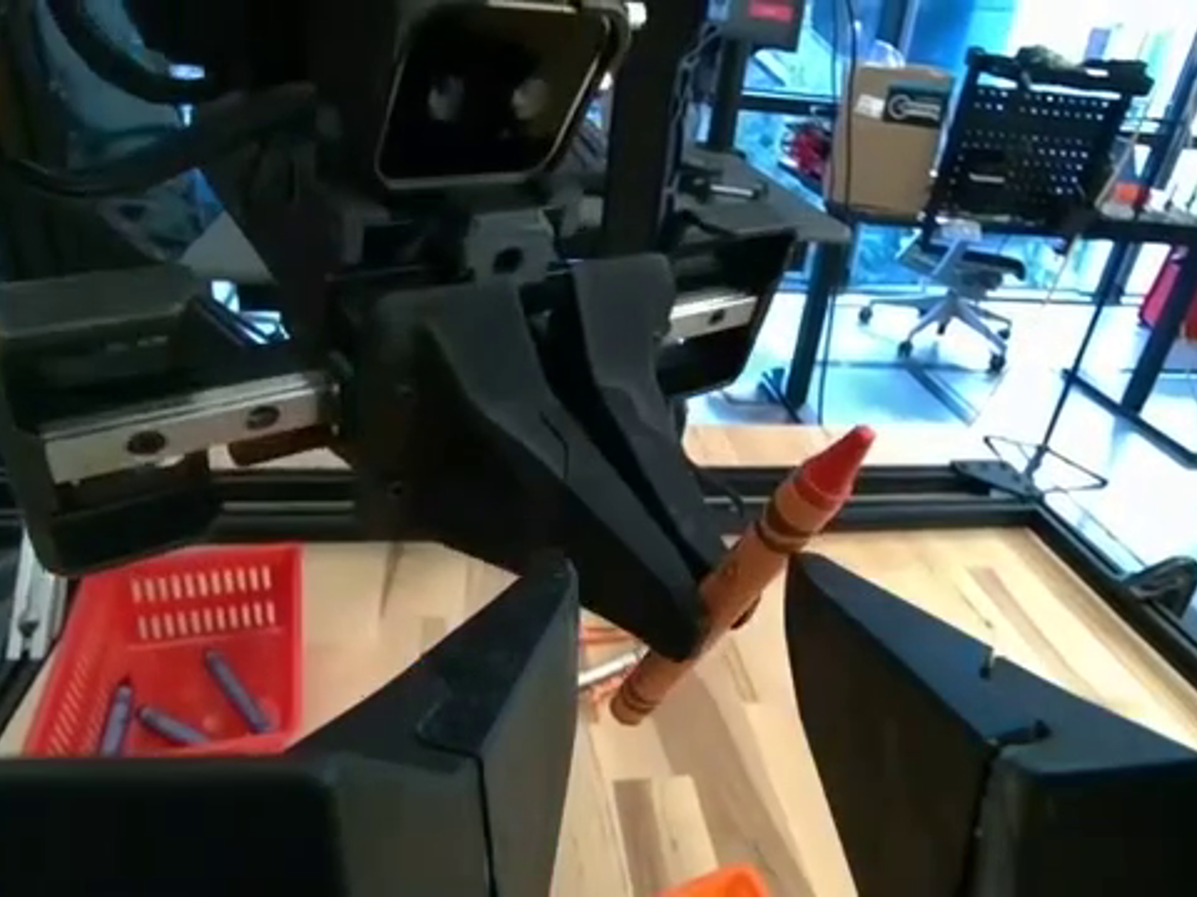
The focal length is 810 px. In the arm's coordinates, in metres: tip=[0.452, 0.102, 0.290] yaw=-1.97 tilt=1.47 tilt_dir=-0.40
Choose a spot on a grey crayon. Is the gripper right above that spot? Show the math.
Grey crayon: at (223, 673)
Going straight down, the gripper lands: below the image
Offset right in the image ≈ -0.216 m
Offset up in the image ≈ 0.260 m
Image right, in the arm's axes = (cos(yaw), sin(yaw)) = (cos(-1.97), sin(-1.97)) = (-0.389, -0.921)
Image up, in the arm's axes = (-sin(yaw), cos(yaw)) = (0.921, -0.389)
Move = offset right * image right + offset up * image up = -0.216 * (-0.389, -0.921) + 0.260 * (0.921, -0.389) = (0.323, 0.098) m
New position = tip + move = (0.452, 0.102) + (0.323, 0.098) = (0.775, 0.200) m
Distance to move = sqrt(0.323^2 + 0.098^2) = 0.338 m
Lined up (within 0.02 m)? 0.338 >= 0.02, so no
